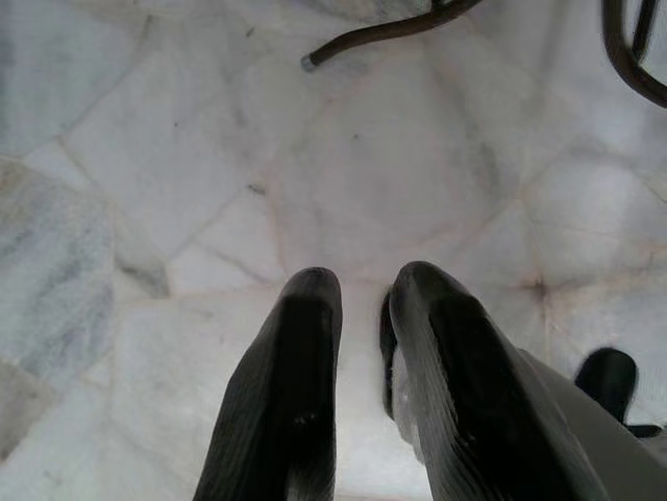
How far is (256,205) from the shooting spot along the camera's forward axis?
0.684 meters

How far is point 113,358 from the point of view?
68.5cm

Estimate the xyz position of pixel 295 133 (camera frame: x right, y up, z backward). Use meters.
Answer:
(-0.068, 0.188, -0.687)

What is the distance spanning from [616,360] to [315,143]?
54.5cm

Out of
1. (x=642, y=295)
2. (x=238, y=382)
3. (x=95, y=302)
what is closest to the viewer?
(x=238, y=382)

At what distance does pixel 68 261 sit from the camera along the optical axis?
0.714 metres

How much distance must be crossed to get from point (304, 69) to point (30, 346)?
652mm

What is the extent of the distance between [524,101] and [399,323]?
67.8cm

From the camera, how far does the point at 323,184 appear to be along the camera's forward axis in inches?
26.55

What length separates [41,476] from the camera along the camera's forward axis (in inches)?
26.68

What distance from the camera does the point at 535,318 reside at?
24.49 inches

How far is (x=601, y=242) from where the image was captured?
0.625m

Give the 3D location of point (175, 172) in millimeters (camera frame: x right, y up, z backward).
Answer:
(-272, 128, -709)

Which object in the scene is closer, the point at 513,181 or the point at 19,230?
the point at 513,181

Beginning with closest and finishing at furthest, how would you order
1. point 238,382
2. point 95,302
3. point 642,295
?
point 238,382
point 642,295
point 95,302

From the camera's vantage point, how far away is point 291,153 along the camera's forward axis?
0.685m

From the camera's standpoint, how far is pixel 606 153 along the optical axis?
638 mm

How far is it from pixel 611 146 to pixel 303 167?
18.64 inches

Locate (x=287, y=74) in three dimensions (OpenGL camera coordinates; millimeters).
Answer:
(-83, 288, -698)

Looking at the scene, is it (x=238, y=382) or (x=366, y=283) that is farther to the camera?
(x=366, y=283)

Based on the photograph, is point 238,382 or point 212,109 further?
point 212,109

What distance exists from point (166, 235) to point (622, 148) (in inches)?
28.76

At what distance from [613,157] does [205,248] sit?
2.132 feet
